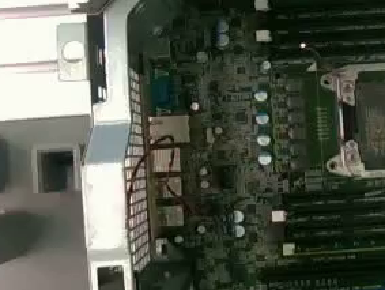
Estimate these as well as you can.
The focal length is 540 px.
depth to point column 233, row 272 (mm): 356
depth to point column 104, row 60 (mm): 229
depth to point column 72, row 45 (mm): 231
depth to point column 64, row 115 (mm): 390
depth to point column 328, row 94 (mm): 349
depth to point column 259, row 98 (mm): 348
